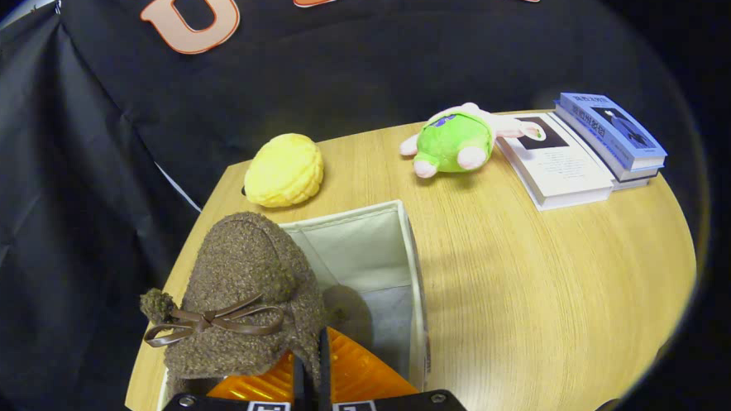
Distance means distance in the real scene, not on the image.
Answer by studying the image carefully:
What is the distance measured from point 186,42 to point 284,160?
55.3cm

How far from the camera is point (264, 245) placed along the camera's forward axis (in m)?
0.142

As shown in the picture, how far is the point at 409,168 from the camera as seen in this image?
0.516 m

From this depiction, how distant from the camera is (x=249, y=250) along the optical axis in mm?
138

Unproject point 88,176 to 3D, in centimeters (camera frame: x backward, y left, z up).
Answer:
(-49.7, 83.4, 12.4)

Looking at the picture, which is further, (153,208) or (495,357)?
(153,208)

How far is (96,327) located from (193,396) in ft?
2.893

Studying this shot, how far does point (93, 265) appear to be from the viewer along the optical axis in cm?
47.8

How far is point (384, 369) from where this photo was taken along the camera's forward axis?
9.4 cm

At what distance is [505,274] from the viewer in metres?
0.314

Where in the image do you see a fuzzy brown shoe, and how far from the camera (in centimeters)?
[243,290], 11.9 centimeters

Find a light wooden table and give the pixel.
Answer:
[545, 307]

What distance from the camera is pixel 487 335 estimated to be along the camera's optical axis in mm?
262

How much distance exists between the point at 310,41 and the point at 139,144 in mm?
674

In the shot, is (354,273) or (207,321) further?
(354,273)

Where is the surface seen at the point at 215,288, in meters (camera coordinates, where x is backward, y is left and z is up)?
(-0.119, 0.077, -0.050)

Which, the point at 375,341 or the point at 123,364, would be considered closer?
the point at 375,341

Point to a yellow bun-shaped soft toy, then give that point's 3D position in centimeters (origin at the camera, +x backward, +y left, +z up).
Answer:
(284, 169), at (-45.8, 14.1, 7.5)

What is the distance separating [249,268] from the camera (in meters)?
0.129

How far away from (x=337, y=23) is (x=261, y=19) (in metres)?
0.191

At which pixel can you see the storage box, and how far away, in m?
(414,274), 0.168 m
